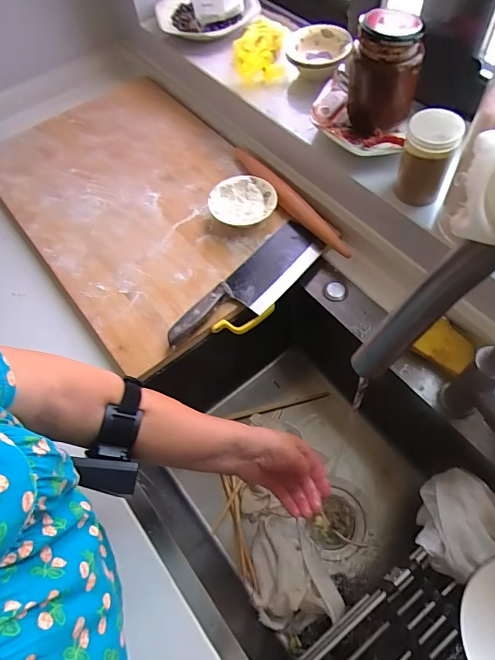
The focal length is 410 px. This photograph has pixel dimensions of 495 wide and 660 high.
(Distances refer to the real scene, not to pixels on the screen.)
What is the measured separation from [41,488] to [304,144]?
24.17 inches

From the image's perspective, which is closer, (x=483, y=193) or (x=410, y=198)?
(x=483, y=193)

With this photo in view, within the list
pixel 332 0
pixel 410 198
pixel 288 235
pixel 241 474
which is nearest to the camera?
pixel 241 474

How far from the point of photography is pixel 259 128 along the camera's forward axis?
2.400 ft

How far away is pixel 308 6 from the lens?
806 mm

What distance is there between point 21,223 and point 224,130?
1.376 ft

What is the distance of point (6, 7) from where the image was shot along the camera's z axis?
0.857 m

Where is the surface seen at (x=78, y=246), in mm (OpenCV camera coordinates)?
(-288, -142, 722)

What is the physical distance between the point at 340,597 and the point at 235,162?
748mm

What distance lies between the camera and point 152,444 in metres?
0.426

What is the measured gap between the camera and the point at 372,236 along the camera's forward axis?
0.647 metres

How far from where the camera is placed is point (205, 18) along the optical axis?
820 millimetres

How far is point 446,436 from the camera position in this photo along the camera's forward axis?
663 mm

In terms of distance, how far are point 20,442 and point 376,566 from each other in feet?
1.865

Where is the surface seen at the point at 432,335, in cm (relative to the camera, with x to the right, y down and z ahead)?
(25.8, 0.9, 55.5)

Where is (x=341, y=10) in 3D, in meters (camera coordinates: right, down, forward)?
(0.172, -0.580, 0.748)

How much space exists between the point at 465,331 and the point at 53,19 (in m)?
0.969

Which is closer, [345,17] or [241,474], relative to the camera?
[241,474]

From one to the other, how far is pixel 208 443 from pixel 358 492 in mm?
370

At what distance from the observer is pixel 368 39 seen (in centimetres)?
51.5

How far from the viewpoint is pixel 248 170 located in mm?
736

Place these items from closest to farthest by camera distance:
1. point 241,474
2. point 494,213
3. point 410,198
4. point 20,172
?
1. point 494,213
2. point 241,474
3. point 410,198
4. point 20,172

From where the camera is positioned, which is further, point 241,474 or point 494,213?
point 241,474
